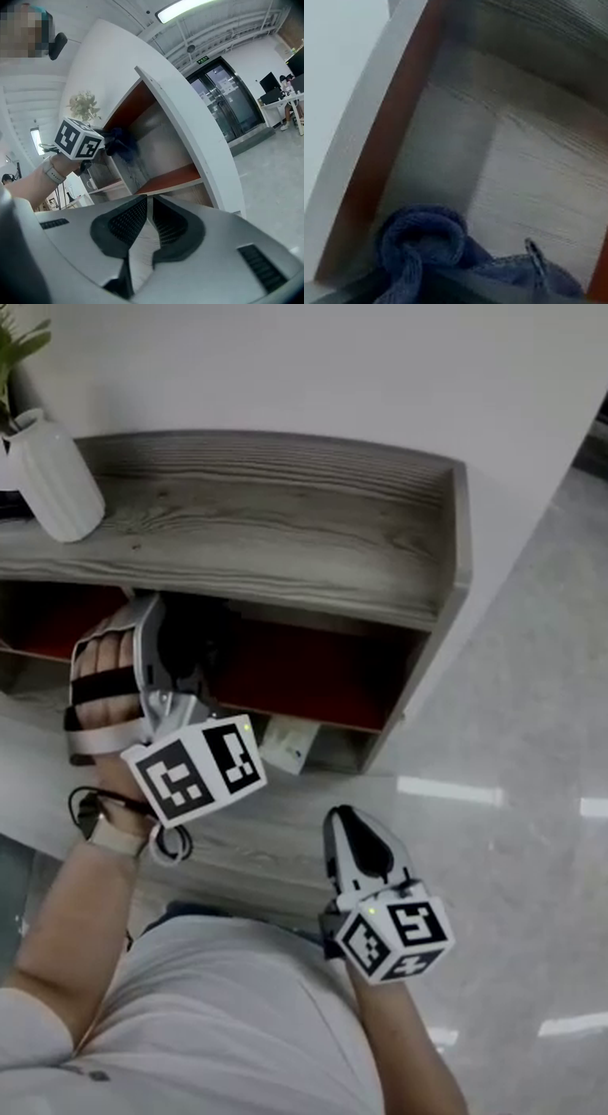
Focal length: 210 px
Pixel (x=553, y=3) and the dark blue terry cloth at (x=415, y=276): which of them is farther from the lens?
pixel (x=553, y=3)
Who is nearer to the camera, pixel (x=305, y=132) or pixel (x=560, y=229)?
pixel (x=305, y=132)
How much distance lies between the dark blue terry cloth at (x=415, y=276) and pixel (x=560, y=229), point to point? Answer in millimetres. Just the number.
196
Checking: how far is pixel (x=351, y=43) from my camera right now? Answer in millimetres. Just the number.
210
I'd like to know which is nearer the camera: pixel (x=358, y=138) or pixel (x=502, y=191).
pixel (x=358, y=138)
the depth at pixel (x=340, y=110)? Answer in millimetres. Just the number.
195
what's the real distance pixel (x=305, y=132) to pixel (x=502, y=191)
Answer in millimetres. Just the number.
211
